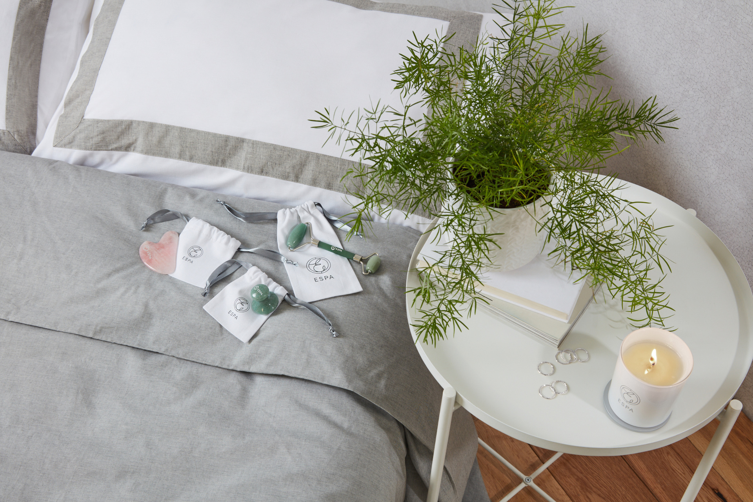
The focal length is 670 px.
How far away from the viewer does the white book at pixel <530, 296> sit? Reply in plain English.
I'd estimate 0.753 m.

What is the Euclidean distance between the spot at pixel <115, 123> and the white ceramic plant pot at pixel <513, 235>? Reply in plain English.
Around 0.685 m, point to point.

How far off is the white candle jar at pixel <641, 392> from whoever took this picture? Reply in plain English.
Roughly 0.651 m from the viewpoint.

